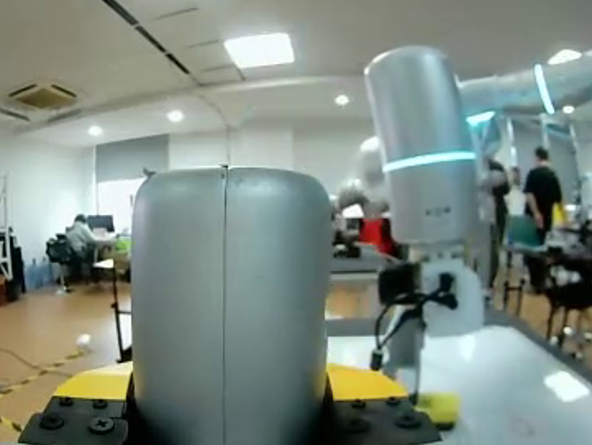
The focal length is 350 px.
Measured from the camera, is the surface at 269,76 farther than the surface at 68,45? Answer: yes
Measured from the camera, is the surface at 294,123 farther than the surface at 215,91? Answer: yes
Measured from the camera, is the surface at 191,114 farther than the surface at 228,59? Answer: yes
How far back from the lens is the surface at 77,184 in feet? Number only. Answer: 16
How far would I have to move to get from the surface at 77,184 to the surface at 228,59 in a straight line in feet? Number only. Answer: 12
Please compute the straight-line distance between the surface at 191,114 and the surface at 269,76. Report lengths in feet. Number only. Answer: 5
